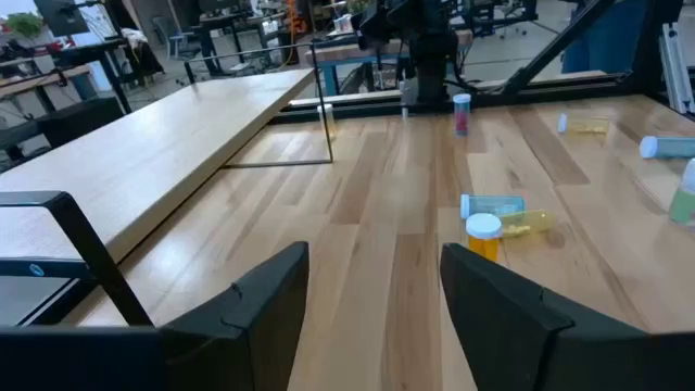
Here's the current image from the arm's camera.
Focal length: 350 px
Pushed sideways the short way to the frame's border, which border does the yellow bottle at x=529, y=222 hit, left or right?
Right

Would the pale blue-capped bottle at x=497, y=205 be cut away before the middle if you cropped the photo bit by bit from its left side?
No

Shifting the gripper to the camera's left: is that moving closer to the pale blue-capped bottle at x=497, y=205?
No

